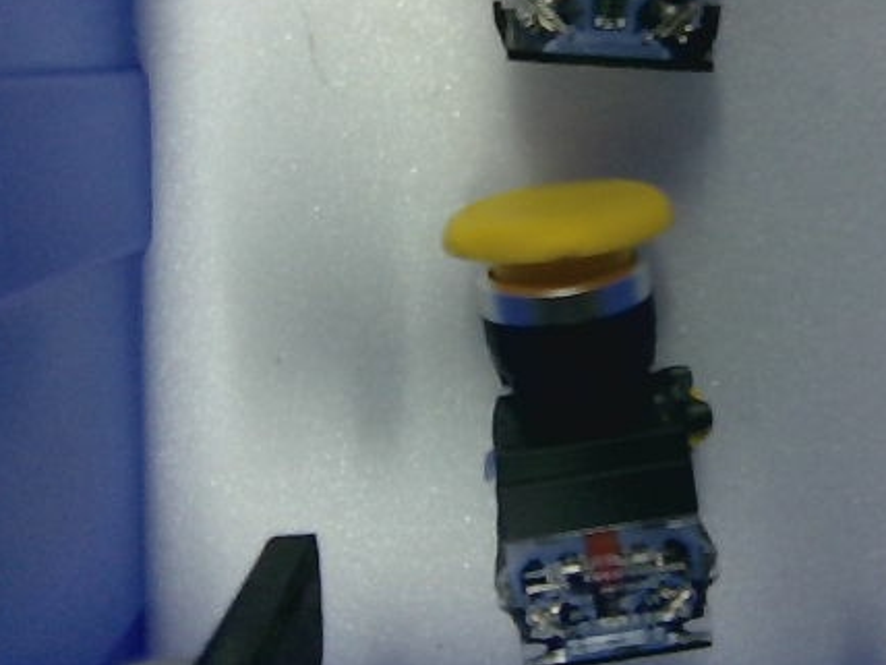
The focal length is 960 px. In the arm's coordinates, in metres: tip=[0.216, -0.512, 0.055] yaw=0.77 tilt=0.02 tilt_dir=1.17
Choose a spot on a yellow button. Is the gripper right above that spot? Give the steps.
Yellow button: at (545, 224)
Going straight down, the gripper lands at: (622, 553)
Gap right in the picture ≈ -0.012 m
Gap up in the picture ≈ 0.055 m
Picture right, in the arm's axes = (cos(yaw), sin(yaw)) = (cos(0.77), sin(0.77)) = (0.718, 0.696)
Picture up, in the arm's axes = (-sin(yaw), cos(yaw)) = (-0.696, 0.718)
Move = gap right · picture right + gap up · picture up = -0.012 · (0.718, 0.696) + 0.055 · (-0.696, 0.718) = (-0.047, 0.031) m
Goal = tip + move = (0.216, -0.512) + (-0.047, 0.031) = (0.169, -0.481) m
Distance to move = √((-0.047)² + 0.031²) = 0.056 m
Lined up (within 0.02 m)? 0.056 ≥ 0.02, so no
